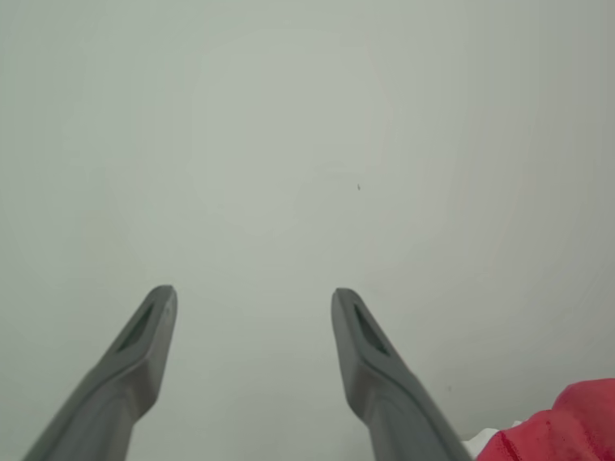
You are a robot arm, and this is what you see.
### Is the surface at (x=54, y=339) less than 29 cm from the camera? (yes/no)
no

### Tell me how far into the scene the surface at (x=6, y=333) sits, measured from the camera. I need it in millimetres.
644 mm

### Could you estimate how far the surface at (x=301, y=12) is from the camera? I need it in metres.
0.57 m

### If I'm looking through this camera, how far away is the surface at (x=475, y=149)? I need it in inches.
24 in

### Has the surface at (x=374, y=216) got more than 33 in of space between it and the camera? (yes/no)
no

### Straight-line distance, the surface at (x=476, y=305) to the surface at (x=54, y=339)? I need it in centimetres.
72 cm

